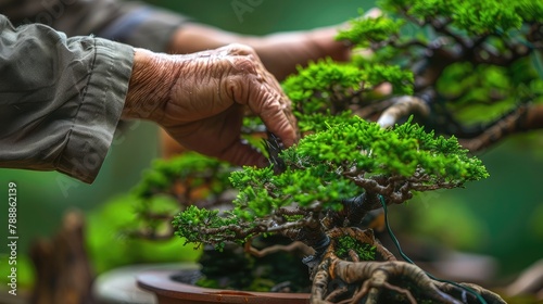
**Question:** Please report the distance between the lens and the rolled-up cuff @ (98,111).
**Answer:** 35.0 in

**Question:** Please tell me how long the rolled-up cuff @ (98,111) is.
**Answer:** 5.1 in

